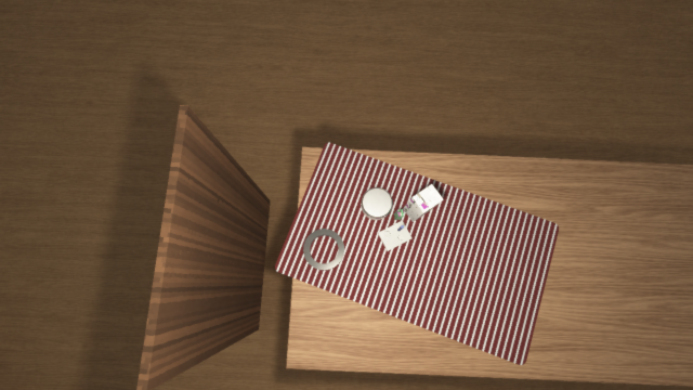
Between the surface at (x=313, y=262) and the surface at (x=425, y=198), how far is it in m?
0.331
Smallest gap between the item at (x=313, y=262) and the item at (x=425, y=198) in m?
0.190
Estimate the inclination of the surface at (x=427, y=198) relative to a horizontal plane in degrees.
0
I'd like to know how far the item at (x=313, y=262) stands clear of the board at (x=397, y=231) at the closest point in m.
0.097
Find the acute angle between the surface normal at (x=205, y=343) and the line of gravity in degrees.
90
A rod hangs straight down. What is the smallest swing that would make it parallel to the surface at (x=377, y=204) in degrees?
90
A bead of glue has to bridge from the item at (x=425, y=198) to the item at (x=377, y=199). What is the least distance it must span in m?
0.032
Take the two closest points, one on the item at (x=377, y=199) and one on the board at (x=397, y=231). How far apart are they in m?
0.028
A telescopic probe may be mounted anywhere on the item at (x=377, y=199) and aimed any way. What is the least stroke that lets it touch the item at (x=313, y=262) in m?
0.091
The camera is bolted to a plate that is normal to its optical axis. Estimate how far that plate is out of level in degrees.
13
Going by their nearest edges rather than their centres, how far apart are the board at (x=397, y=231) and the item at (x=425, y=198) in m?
0.023
